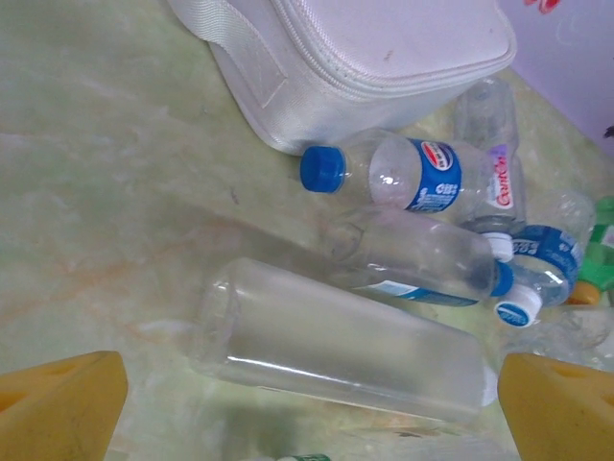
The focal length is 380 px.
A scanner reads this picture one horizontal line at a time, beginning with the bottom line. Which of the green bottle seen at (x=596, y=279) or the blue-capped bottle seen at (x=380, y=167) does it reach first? The green bottle
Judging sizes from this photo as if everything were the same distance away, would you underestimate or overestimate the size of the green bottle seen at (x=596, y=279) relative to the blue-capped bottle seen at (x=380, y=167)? Underestimate
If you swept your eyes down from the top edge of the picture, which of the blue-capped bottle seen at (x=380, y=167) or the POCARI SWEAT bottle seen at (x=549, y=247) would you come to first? The blue-capped bottle
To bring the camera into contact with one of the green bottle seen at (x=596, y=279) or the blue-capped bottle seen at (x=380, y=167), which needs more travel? The green bottle
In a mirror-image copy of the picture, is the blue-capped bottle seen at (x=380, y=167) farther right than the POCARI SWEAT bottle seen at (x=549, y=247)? Yes
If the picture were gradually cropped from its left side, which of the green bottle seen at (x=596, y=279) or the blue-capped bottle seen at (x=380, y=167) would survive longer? The green bottle
